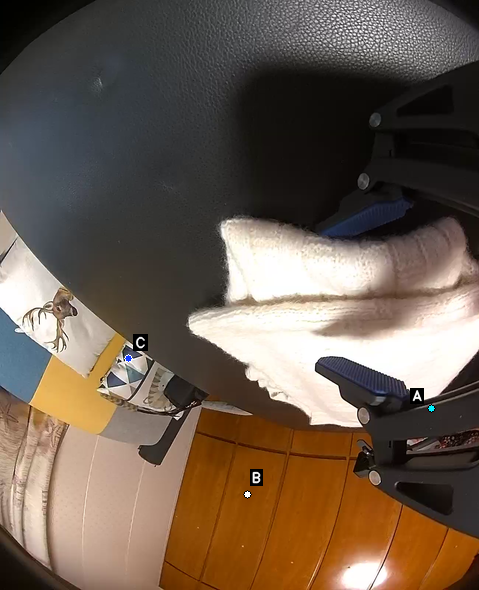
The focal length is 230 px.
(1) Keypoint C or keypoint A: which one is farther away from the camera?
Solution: The more distant is keypoint C.
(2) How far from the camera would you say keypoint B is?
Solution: 1.075 m or so.
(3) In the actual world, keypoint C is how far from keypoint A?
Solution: Straight line: 0.911 m.
